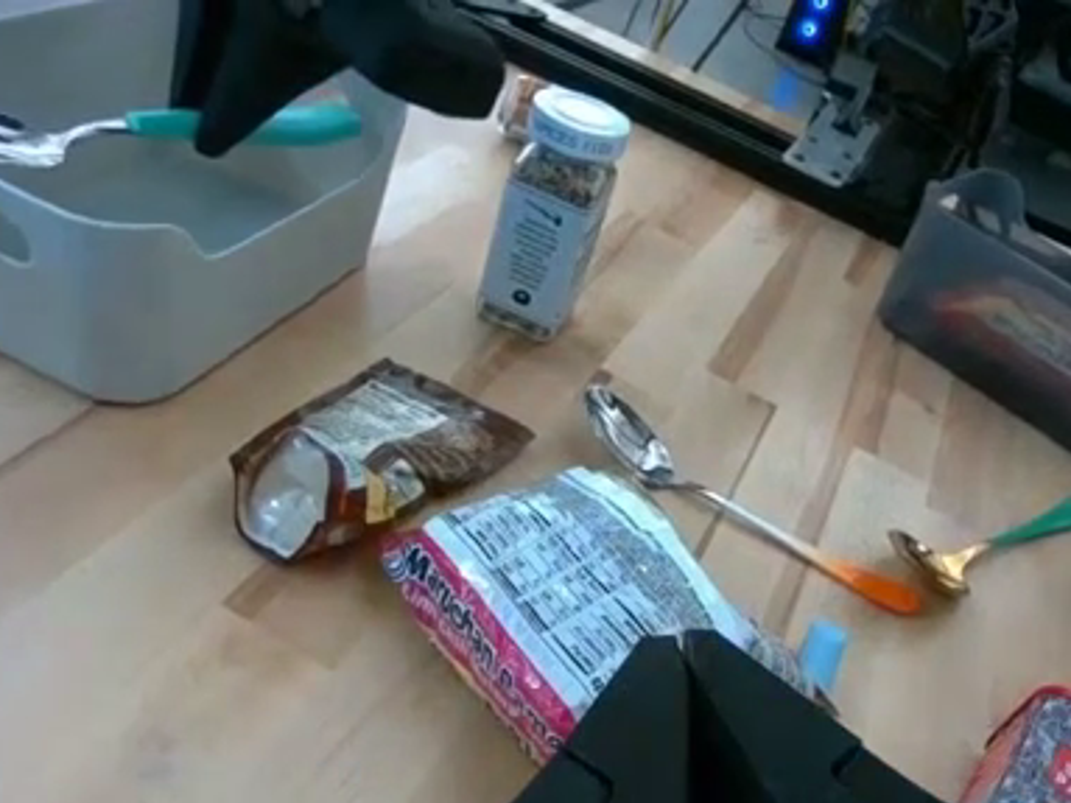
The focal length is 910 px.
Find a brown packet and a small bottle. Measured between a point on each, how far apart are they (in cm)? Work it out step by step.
Brown packet: pixel (390, 443), depth ~ 34.7 cm
Small bottle: pixel (563, 177), depth ~ 39.5 cm
Gap in the image plane ~ 13.6 cm
Depth gap = 39.5 - 34.7 = 4.8 cm
Distance = sqrt(gap in the image plane**2 + depth gap**2) = sqrt(13.6**2 + 4.8**2) = 14.4 cm
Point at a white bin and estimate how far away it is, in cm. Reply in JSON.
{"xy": [116, 264], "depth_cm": 28.9}
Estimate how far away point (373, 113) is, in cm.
40.8
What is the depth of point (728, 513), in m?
0.40
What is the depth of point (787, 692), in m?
0.09
